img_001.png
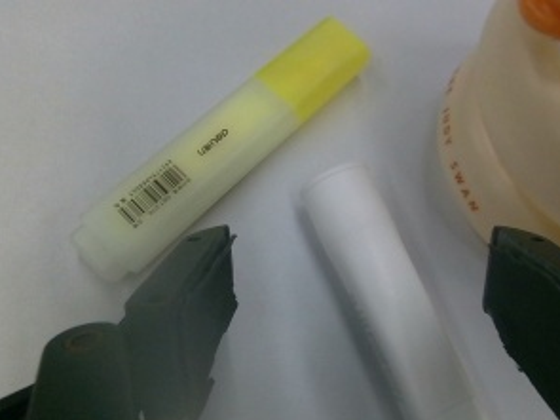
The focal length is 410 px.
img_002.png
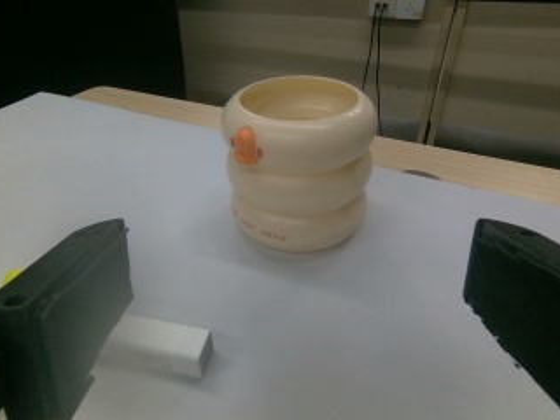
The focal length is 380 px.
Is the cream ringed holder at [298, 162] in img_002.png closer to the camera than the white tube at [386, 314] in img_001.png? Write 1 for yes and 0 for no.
0
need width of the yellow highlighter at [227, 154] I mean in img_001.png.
2.3 centimeters
